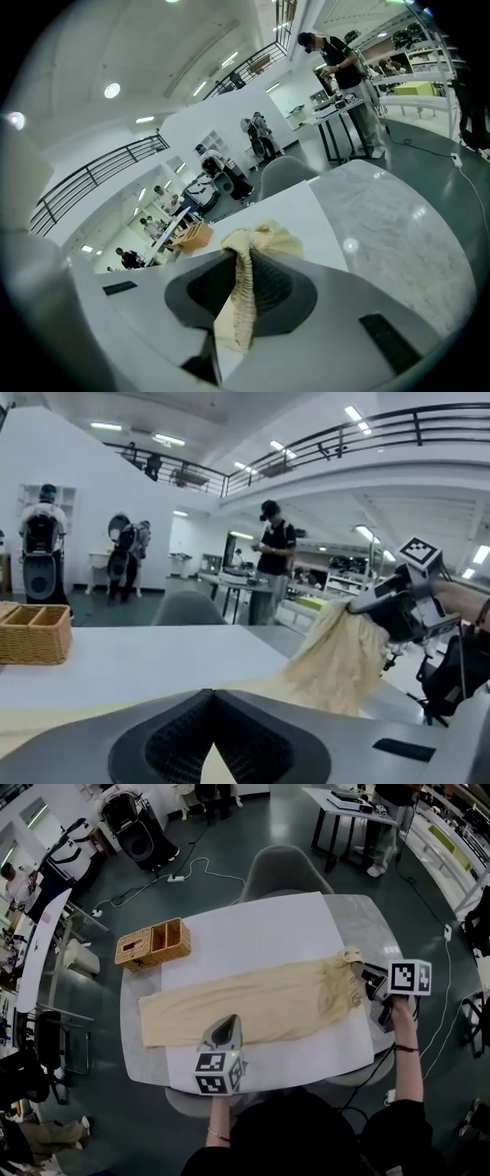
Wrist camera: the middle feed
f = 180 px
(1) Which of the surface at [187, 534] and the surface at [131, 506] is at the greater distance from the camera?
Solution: The surface at [187, 534].
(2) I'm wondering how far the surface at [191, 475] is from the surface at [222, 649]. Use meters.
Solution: Roughly 5.82 m.
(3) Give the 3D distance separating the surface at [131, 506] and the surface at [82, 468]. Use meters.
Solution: Roughly 1.19 m.
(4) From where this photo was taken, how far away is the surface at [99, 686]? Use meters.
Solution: Roughly 0.24 m.
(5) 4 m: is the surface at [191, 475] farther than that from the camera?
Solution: Yes.
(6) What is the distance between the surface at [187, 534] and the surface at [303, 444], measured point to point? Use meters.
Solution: Roughly 4.38 m.
